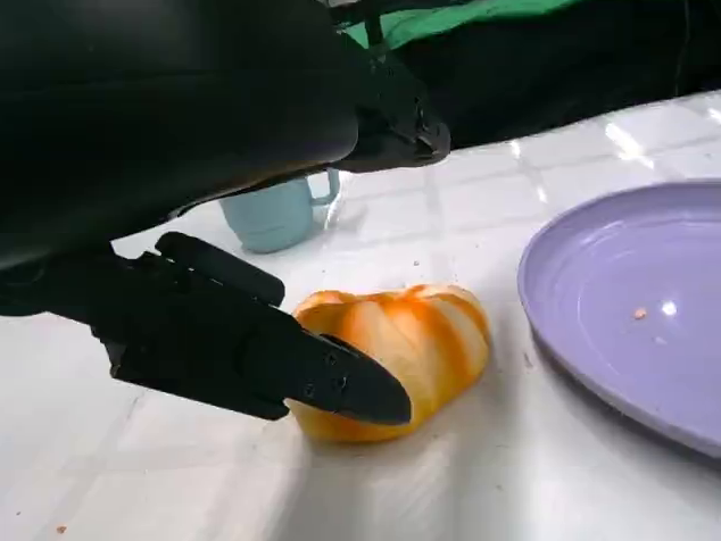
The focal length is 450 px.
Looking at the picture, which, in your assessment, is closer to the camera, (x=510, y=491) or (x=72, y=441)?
(x=510, y=491)

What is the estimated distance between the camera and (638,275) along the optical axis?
9.27 inches

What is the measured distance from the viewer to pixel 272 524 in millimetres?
175

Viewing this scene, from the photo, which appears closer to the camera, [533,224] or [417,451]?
[417,451]

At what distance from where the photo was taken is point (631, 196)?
26.4cm

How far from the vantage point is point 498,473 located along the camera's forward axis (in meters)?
0.171

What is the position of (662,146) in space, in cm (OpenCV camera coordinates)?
(25.7, -10.6, 37.4)

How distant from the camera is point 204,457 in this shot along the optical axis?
0.691 feet

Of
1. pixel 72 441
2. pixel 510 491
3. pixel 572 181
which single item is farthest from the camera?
pixel 572 181

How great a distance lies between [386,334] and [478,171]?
286 millimetres

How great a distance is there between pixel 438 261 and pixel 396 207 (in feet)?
0.328

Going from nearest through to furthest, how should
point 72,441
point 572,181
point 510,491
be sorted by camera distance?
point 510,491 < point 72,441 < point 572,181

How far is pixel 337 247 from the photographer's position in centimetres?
35.2

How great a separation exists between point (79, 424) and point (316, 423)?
0.154 m

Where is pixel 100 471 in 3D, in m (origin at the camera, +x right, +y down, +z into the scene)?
(-0.127, 0.098, 0.217)

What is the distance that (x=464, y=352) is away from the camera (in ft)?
0.618

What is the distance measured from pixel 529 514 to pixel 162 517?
0.149 metres

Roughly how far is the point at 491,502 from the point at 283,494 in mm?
84

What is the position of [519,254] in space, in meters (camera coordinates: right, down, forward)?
(0.103, -0.011, 0.290)

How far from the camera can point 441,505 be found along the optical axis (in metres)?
0.166

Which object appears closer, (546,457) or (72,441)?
(546,457)

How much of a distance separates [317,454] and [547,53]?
0.564m

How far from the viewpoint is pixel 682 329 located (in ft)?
0.653
